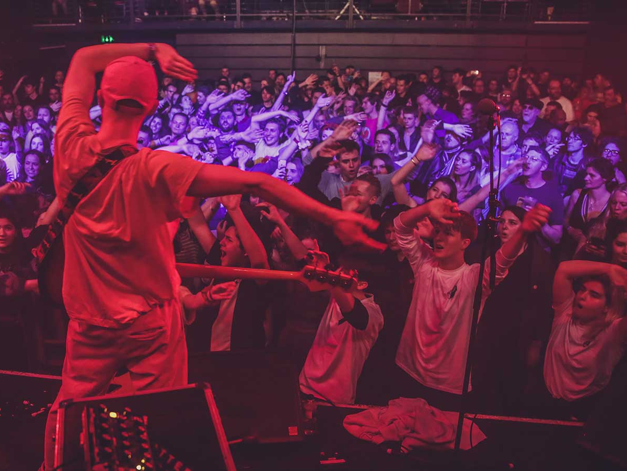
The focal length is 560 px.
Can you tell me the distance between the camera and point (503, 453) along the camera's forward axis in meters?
3.34

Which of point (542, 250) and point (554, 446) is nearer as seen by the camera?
point (554, 446)

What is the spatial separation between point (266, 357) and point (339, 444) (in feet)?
2.24

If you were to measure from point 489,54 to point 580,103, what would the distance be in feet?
11.3

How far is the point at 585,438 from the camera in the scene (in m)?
3.16

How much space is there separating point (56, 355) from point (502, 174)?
403 cm

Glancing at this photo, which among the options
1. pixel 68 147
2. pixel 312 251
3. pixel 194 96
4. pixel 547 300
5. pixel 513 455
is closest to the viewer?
pixel 68 147

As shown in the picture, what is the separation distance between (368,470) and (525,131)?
146 inches

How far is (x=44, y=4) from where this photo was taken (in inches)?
434

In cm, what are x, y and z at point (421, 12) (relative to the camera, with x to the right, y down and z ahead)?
(201, -415, 1050)

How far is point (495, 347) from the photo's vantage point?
12.9ft

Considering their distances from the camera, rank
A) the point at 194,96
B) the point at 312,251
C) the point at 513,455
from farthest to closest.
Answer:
the point at 194,96 > the point at 513,455 > the point at 312,251

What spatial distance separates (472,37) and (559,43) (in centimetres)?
167

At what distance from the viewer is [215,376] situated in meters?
3.36

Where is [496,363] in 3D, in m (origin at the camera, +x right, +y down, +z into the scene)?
(1.26, 0.89, 3.93)

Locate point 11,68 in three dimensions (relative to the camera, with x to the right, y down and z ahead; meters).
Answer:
(-5.20, -2.87, 9.32)

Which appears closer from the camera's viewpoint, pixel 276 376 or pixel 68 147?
pixel 68 147

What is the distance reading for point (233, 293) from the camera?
401 centimetres

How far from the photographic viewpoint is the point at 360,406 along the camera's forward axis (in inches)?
148

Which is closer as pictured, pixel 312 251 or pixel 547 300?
pixel 312 251

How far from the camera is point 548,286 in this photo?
409 centimetres

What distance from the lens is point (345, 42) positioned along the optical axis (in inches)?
398

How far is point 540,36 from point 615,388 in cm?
884
